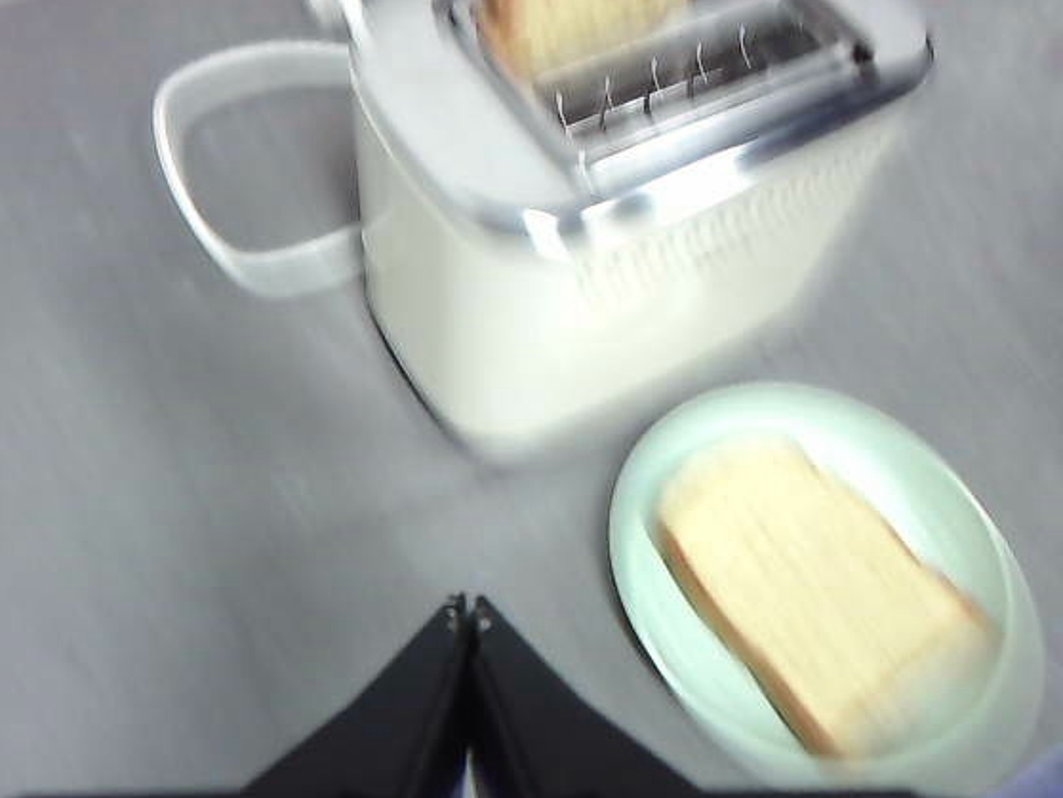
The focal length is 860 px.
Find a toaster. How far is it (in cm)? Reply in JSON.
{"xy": [578, 229], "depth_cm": 33.3}
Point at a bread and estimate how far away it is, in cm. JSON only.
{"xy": [854, 635], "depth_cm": 42.6}
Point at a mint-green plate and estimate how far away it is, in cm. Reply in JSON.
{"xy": [959, 753], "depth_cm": 41.7}
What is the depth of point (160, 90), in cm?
63.0
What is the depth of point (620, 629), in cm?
44.1
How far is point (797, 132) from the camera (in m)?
0.36
